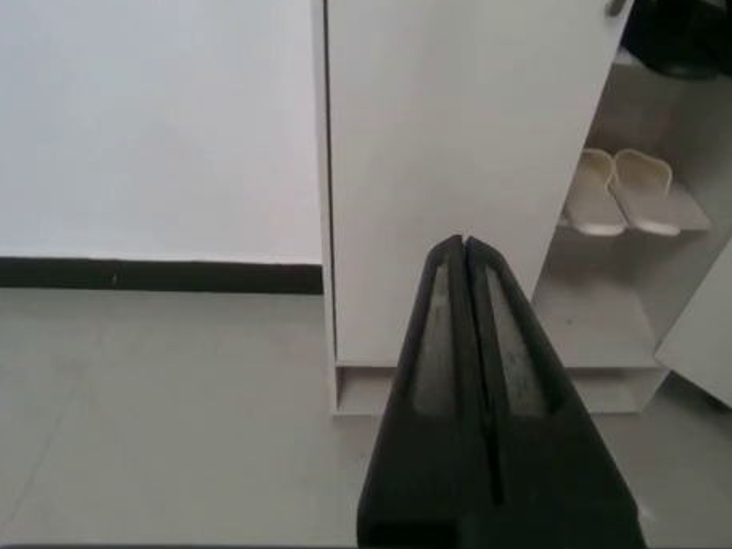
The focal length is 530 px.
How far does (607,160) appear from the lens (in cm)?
69.5

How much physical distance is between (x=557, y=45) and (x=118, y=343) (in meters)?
0.843

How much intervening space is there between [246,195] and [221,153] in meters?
0.081

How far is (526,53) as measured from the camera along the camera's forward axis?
0.441 m

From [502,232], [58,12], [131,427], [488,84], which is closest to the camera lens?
[488,84]

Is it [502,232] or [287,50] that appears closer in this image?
[502,232]

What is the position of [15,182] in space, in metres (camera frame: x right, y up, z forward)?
(-0.548, 0.144, 0.884)

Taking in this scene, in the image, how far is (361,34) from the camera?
1.400 ft

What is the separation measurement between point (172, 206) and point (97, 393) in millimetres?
323

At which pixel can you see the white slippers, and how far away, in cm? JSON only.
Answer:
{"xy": [628, 194], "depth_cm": 68.9}

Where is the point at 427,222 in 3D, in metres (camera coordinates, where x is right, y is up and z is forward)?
(0.067, 0.056, 0.566)

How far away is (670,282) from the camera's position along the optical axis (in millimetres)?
759

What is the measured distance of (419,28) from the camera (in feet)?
1.394

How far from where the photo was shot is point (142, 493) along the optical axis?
2.544 ft

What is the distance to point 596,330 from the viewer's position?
2.677ft

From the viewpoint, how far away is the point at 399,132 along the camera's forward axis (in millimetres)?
490

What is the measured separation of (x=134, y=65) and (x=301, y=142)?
0.243m

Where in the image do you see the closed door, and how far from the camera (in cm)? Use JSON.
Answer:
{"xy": [456, 111], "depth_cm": 47.6}

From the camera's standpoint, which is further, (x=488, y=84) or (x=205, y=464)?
(x=205, y=464)
